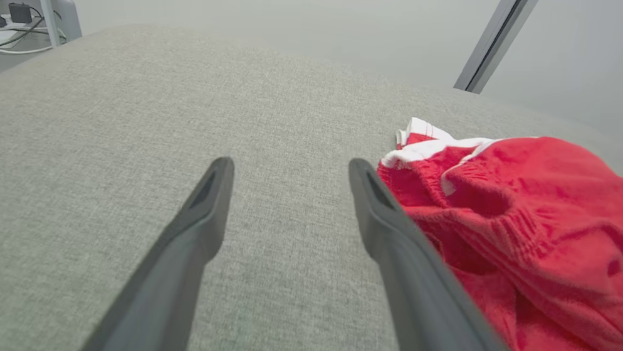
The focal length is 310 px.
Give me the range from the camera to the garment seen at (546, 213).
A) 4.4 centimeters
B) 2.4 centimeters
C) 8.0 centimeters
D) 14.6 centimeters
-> D) 14.6 centimeters
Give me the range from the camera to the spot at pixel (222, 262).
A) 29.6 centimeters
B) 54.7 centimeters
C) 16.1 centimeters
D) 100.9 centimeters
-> C) 16.1 centimeters
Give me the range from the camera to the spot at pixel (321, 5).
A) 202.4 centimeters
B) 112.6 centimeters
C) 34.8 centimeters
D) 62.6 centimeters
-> D) 62.6 centimeters
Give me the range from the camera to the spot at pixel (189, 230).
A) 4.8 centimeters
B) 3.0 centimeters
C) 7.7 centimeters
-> C) 7.7 centimeters
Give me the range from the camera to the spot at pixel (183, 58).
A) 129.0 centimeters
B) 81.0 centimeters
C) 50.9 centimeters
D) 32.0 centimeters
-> D) 32.0 centimeters
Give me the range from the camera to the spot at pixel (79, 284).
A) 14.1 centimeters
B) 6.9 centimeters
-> A) 14.1 centimeters
